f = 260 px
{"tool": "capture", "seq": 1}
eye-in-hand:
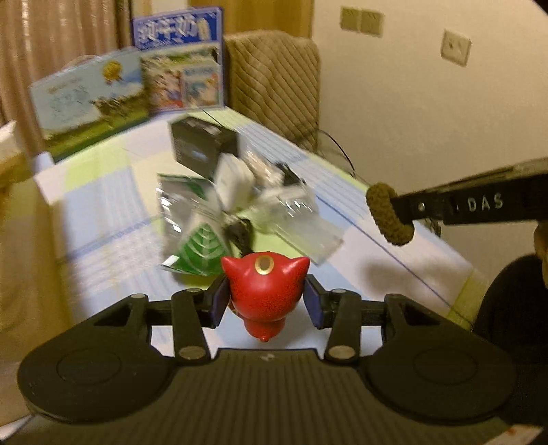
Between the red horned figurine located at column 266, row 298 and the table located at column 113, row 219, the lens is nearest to the red horned figurine.
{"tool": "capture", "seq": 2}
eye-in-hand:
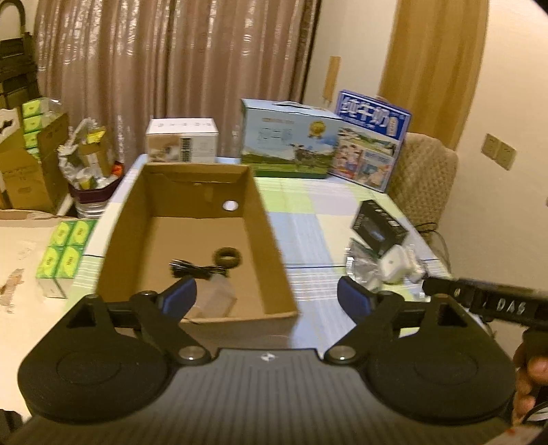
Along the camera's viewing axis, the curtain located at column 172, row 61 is 46.7 inches out.
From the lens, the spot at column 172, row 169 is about 17.9 inches away.
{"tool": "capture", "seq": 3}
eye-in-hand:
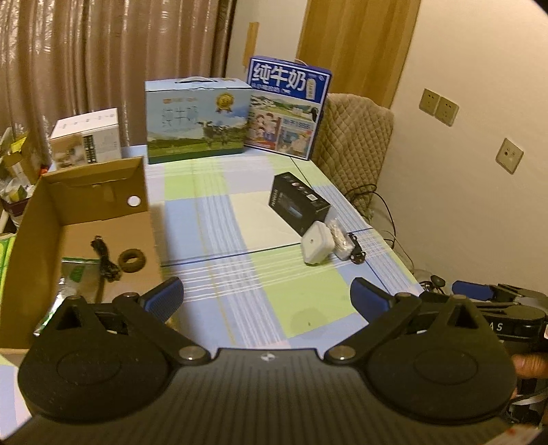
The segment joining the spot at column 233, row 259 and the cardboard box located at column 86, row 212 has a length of 12.2 inches.
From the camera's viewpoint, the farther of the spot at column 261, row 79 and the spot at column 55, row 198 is the spot at column 261, row 79.
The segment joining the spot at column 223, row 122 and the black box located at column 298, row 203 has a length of 12.6 inches.
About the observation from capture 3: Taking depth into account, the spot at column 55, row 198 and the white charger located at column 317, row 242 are 19.8 inches apart.
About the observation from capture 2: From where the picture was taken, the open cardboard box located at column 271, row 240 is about 13.4 inches away.
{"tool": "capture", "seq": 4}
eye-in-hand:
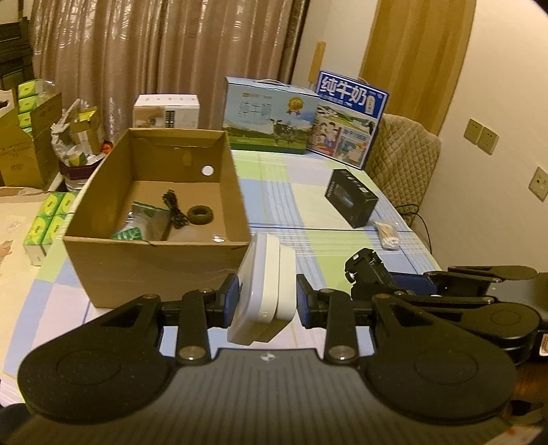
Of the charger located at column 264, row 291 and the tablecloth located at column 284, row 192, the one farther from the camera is the tablecloth.
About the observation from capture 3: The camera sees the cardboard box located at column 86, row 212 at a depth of 16.2 inches.
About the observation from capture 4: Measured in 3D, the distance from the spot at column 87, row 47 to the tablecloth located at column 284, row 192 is 63.1 inches.
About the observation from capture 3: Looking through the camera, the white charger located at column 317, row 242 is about 17.4 inches away.
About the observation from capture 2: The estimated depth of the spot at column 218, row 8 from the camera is 42.1 inches.
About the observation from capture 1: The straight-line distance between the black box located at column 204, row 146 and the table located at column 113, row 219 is 6.9 inches.
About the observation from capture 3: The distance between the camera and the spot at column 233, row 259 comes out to 17.3 inches.
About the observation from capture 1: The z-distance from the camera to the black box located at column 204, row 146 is 13.3 inches.
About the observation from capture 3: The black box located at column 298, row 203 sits 19.2 inches from the camera.
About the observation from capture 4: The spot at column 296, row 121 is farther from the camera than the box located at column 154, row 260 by 19.0 inches.
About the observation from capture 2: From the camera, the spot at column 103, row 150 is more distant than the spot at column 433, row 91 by 7.9 inches.
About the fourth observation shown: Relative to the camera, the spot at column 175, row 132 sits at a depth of 18.7 inches.
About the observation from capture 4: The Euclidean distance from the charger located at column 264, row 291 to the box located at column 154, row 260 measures 6.5 inches.
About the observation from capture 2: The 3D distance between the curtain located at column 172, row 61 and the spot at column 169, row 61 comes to 0.7 inches.
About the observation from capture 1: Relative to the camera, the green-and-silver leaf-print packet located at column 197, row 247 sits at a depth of 9.9 inches.
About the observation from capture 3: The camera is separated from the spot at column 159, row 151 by 23.7 inches.
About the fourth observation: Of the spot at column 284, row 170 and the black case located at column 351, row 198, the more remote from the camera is the spot at column 284, row 170.
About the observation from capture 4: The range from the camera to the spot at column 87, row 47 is 40.1 inches.
